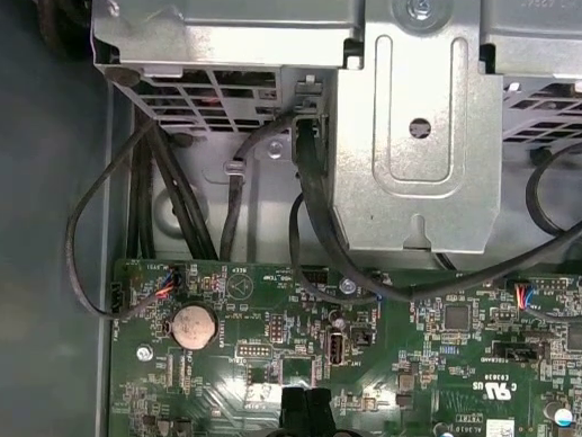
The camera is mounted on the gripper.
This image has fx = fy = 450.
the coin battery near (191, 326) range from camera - 20.1 cm
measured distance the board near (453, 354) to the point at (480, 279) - 3.8 cm
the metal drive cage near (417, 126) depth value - 13.2 cm
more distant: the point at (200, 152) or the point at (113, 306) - The point at (200, 152)
